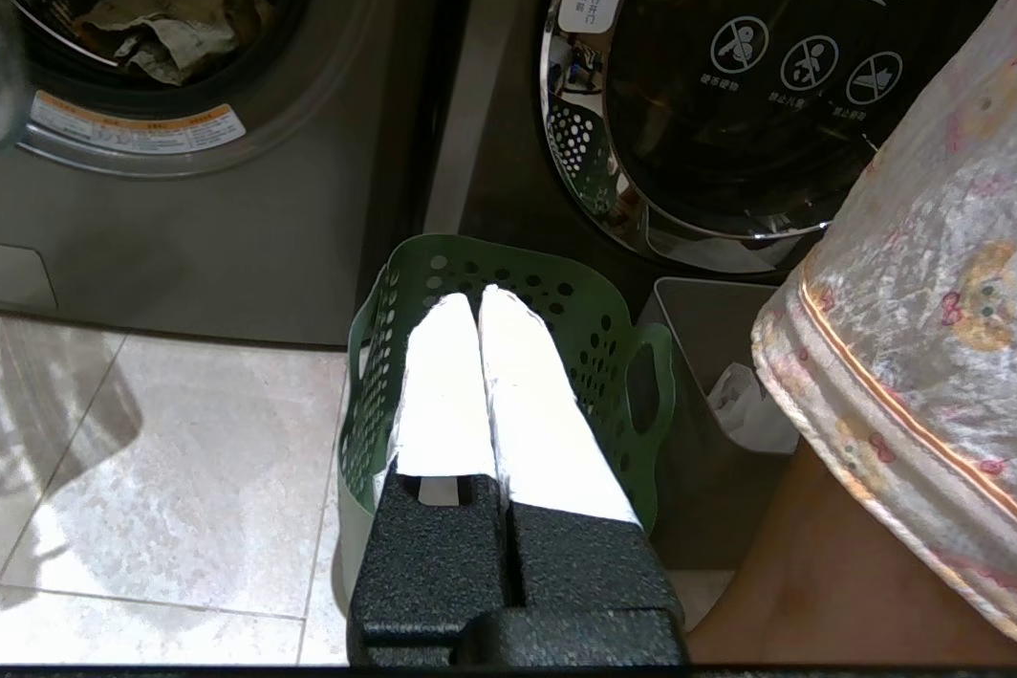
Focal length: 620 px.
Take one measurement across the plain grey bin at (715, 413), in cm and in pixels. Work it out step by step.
Actual size ≈ 37.5 cm
Edge pixels: (708, 281), (724, 569)
Size in pixels = √((724 - 708)² + (569 - 281)²) = 288 px
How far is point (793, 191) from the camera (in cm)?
71.8
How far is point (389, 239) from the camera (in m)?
0.845
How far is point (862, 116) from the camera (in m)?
0.642
